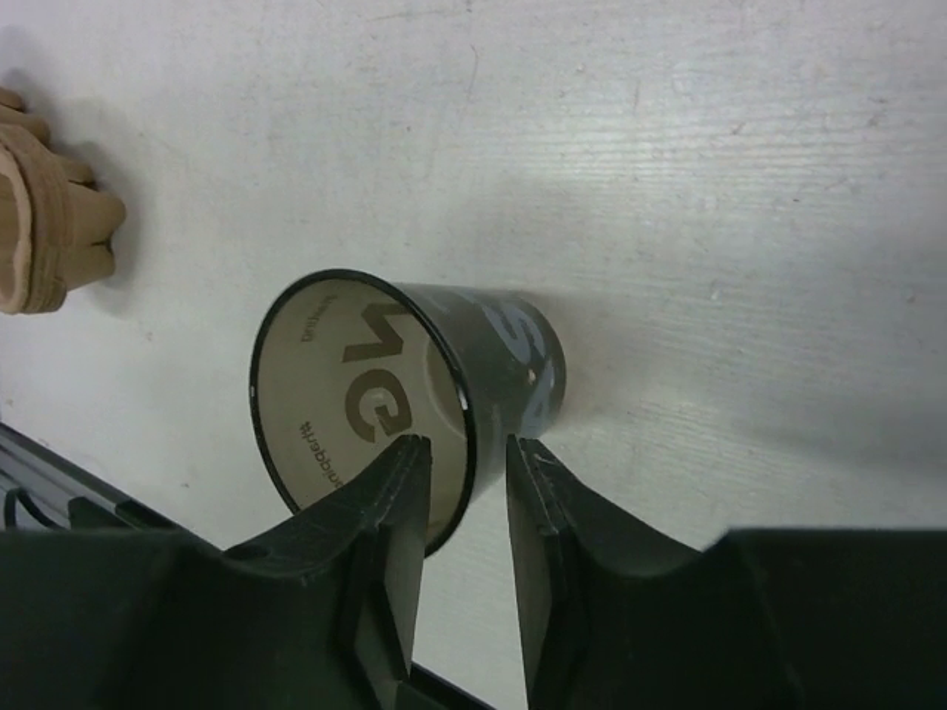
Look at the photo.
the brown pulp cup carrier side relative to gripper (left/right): left
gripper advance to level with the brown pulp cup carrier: 19 centimetres
